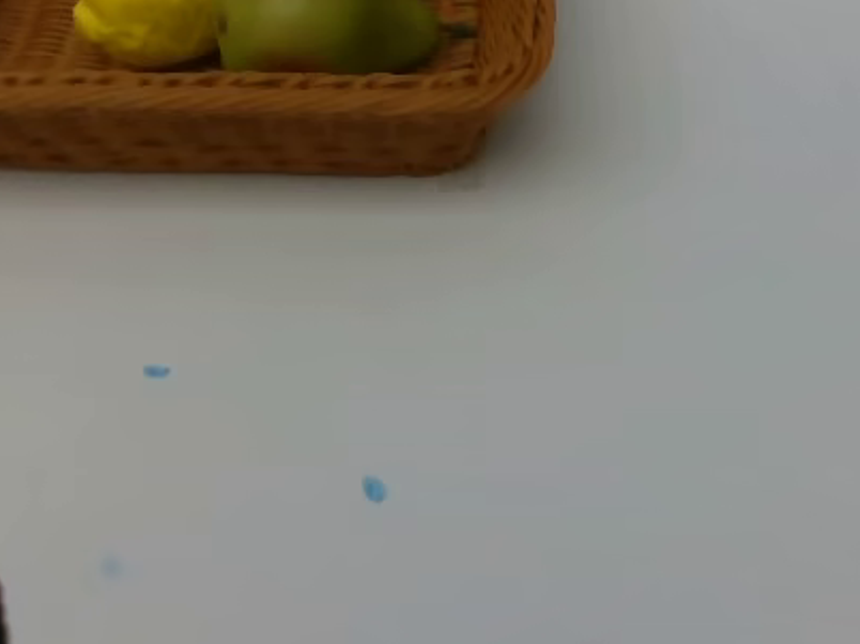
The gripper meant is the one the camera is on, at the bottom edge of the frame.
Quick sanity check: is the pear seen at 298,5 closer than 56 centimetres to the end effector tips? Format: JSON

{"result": true}

